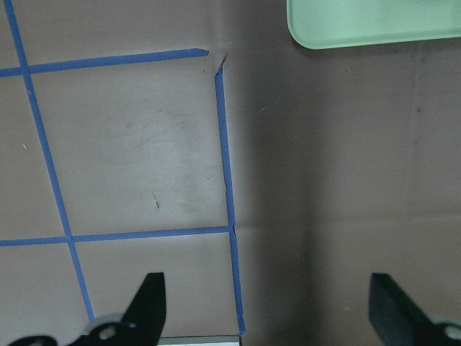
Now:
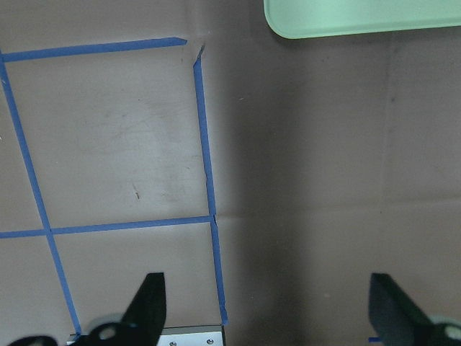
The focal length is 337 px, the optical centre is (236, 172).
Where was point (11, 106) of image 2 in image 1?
[36, 116]
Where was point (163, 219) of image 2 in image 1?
[182, 229]
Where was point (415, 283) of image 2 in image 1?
[439, 298]
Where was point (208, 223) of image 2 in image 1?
[227, 233]
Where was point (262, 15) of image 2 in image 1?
[285, 26]
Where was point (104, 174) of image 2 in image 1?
[124, 183]
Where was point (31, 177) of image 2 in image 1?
[54, 186]
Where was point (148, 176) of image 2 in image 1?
[168, 185]
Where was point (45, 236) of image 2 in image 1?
[66, 244]
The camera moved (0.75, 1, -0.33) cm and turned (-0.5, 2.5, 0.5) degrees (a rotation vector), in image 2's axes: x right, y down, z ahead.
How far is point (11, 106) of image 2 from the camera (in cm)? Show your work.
Same point in image 1: (36, 116)
Lens distortion: small
Corrected for the turn = (36, 116) rotated by (0.5, -2.5, -0.5) degrees = (15, 113)
Shift in y = 113 - 106 = 7 px, too small to triangulate
Depth: about 42.6 cm
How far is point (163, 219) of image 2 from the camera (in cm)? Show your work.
Same point in image 1: (182, 229)
Lens distortion: small
Corrected for the turn = (182, 229) rotated by (0.5, -2.5, -0.5) degrees = (167, 227)
Shift in y = 227 - 219 = 8 px, too small to triangulate
Depth: about 48.6 cm
